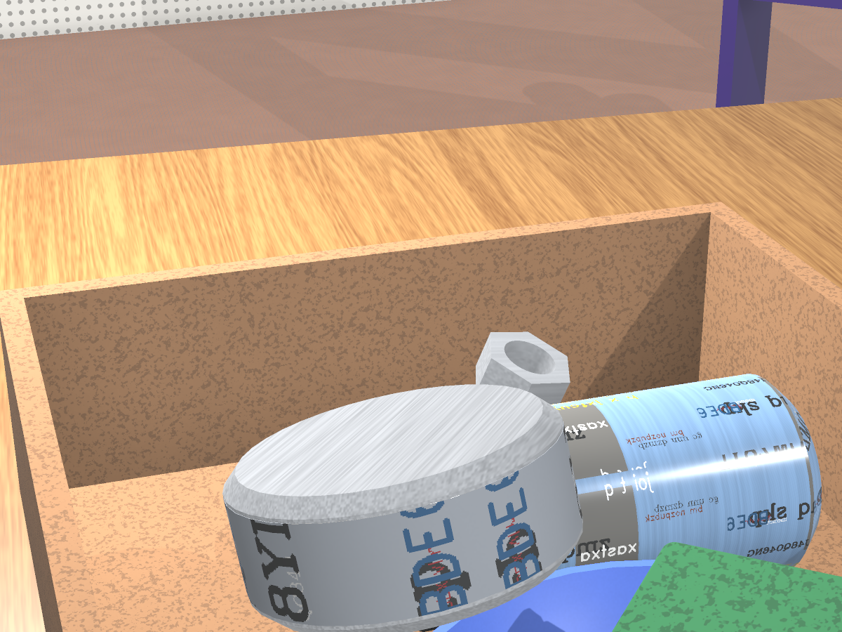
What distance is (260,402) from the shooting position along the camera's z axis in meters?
0.56

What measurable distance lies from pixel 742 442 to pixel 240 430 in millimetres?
182

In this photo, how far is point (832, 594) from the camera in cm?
38.2

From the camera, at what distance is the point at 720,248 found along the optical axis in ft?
1.93

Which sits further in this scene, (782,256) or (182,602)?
(782,256)

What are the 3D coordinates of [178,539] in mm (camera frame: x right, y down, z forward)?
(-78, 72, 527)

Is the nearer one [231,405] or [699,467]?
[699,467]

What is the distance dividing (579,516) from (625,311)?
0.689 ft

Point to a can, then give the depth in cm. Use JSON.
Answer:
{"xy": [405, 510], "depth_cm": 36.0}

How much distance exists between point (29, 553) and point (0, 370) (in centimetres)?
13.9

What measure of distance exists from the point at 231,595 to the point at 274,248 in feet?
0.96

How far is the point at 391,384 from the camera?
0.58 m

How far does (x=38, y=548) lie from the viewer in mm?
444

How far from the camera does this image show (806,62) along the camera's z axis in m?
3.44

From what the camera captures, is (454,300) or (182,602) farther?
(454,300)

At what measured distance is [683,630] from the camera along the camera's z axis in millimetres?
387

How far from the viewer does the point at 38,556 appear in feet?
1.50

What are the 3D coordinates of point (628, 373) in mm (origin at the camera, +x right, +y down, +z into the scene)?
(77, 21, 608)
